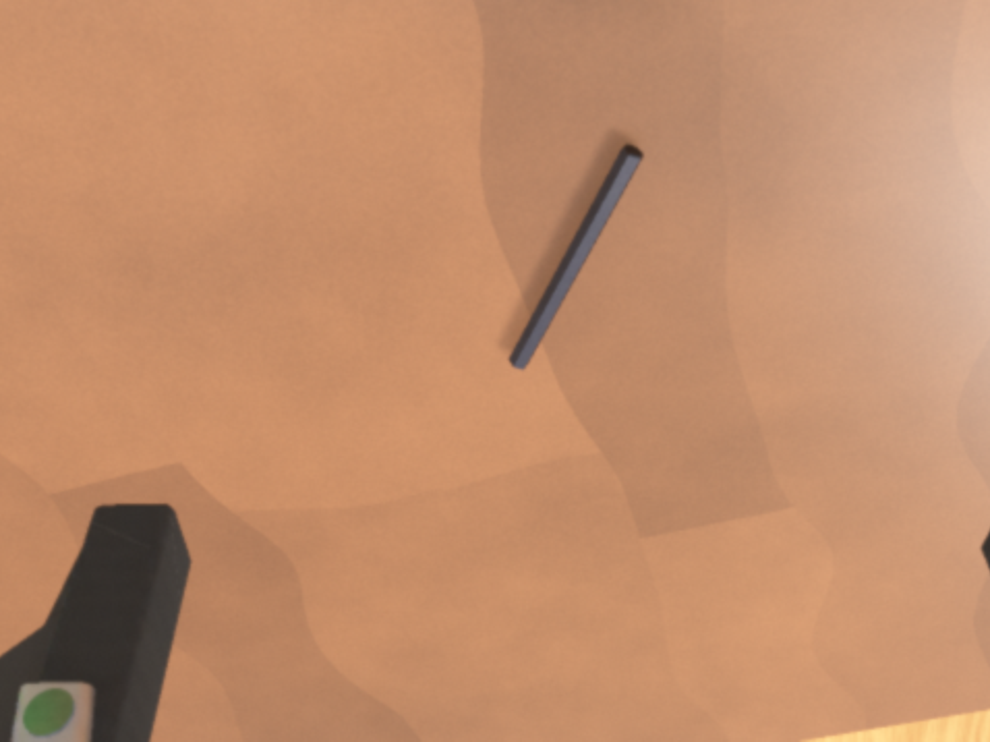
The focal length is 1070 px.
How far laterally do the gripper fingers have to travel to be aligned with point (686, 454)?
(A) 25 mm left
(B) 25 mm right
(B)
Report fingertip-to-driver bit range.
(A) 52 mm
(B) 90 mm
(A)
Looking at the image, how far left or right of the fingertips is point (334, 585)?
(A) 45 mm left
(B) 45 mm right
(A)
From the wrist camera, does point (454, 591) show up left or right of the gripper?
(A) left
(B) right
(A)
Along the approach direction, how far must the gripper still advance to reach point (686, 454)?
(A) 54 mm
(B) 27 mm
(A)
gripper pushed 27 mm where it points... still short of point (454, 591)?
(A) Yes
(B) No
(A)
